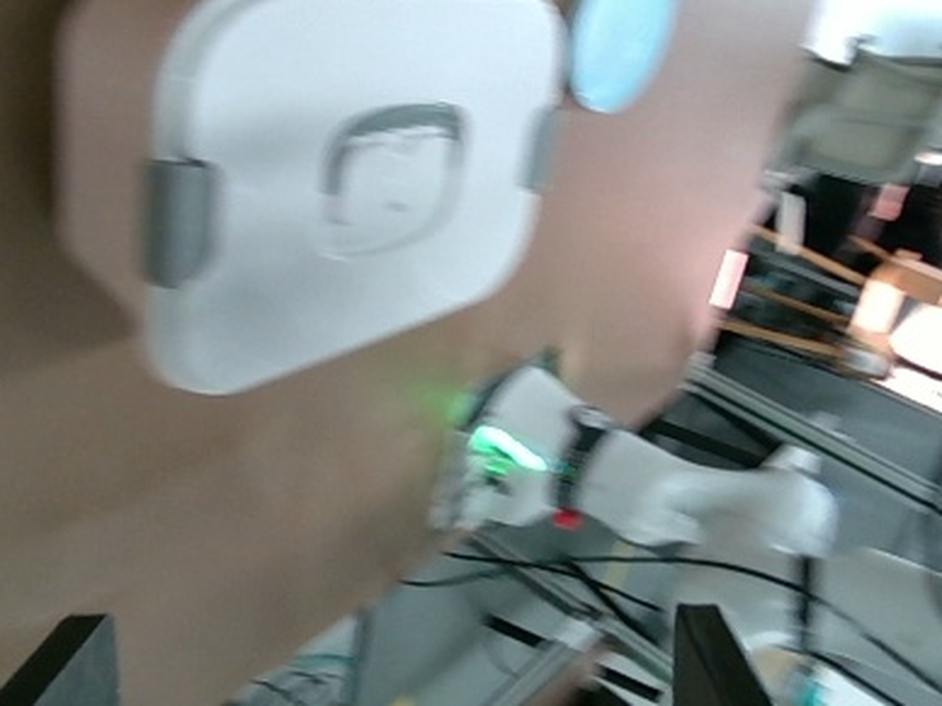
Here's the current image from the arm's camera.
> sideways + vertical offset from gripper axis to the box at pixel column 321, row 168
left by 6.8 centimetres / up by 8.8 centimetres
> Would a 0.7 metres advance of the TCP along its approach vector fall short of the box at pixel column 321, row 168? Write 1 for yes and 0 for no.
0
